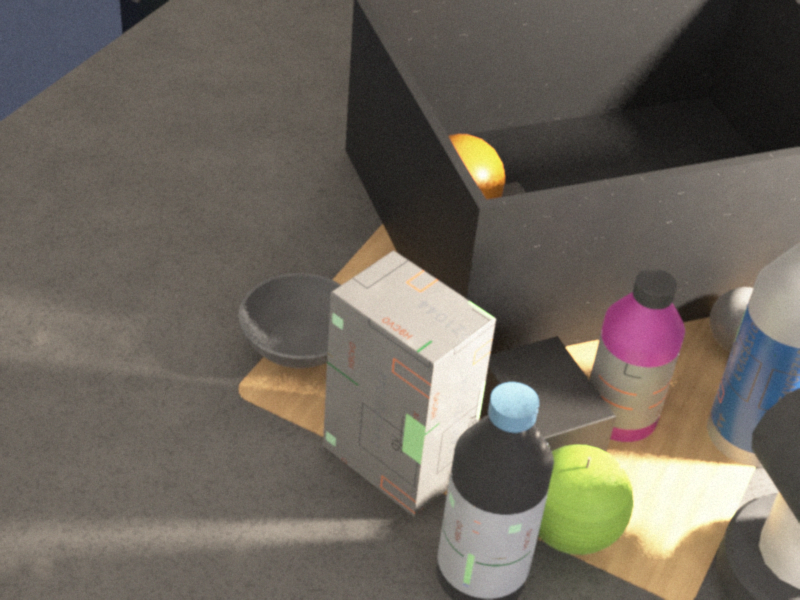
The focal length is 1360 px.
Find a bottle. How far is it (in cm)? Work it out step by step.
Location: (495, 500)
Endpoints: (448, 485), (545, 501)
Apparent size = √((545 - 448)² + (501 - 485)²) = 98 px
True size ≈ 6.3 cm
Depth = focal length × true size / apparent size = 1360 × 6.3 / 98 = 87.4 cm
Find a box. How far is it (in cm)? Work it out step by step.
Location: (403, 378)
Endpoints: (327, 371), (481, 396)
Apparent size = √((481 - 327)² + (396 - 371)²) = 156 px
True size ≈ 11.2 cm
Depth = focal length × true size / apparent size = 1360 × 11.2 / 156 = 97.6 cm
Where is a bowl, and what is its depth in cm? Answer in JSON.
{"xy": [289, 319], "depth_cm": 112.8}
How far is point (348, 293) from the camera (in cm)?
92.6
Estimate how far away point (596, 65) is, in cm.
132.9
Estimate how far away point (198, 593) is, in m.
0.937
